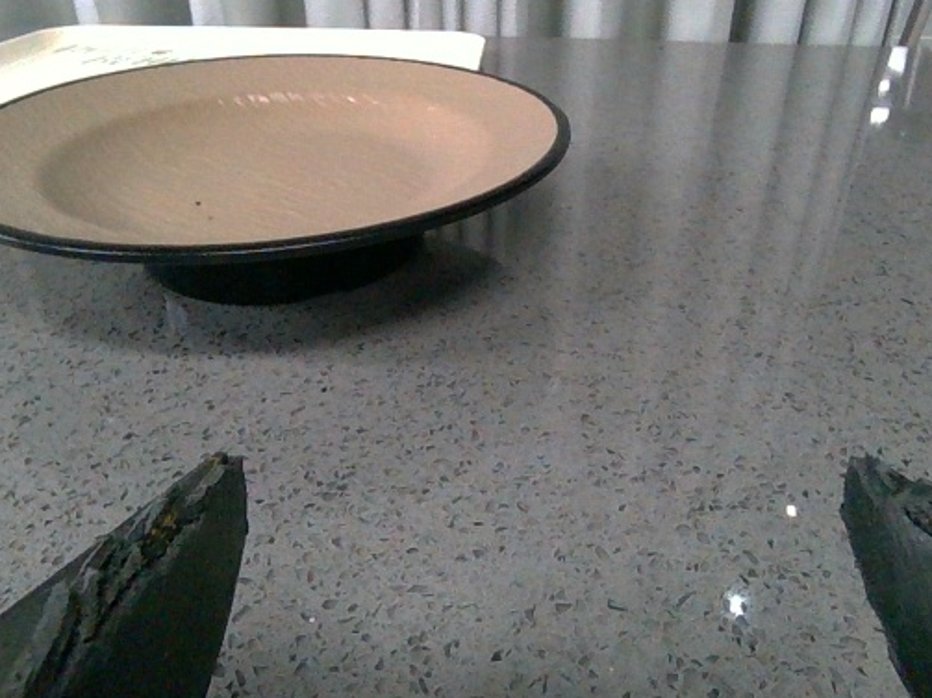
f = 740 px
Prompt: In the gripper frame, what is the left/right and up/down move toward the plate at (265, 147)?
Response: 10.1 cm left and 3.3 cm down

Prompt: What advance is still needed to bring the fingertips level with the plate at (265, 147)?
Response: 25.2 cm

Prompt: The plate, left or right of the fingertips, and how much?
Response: 10.1 cm left

